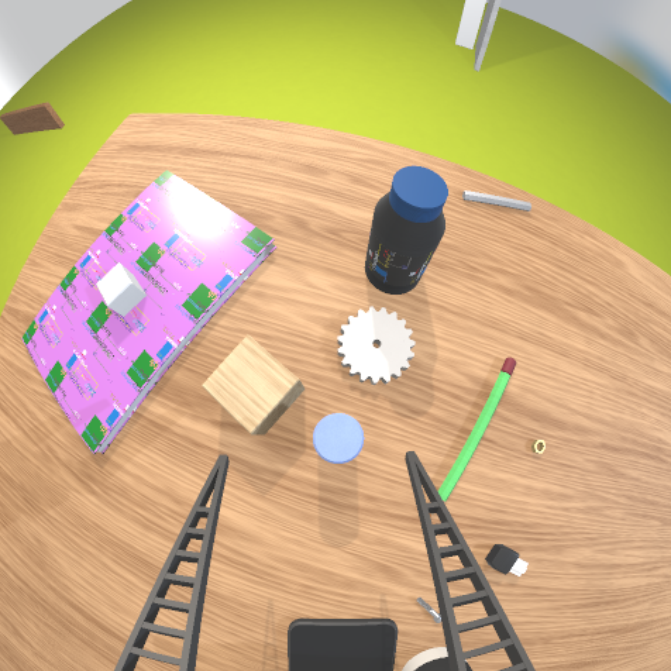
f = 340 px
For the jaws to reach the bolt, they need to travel 77 mm to the right, 150 mm down and 30 mm back.
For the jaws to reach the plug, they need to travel 127 mm to the right, 117 mm down and 12 mm back.
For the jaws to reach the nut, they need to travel 166 mm to the right, 71 mm down and 51 mm forward.
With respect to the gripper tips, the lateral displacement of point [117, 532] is 154 mm to the left.
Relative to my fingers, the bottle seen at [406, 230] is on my right.
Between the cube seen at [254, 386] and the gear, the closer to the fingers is the cube.
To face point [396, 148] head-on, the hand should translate 80 mm to the right and 114 mm up.
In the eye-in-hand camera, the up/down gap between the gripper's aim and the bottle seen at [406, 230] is 63 mm up.
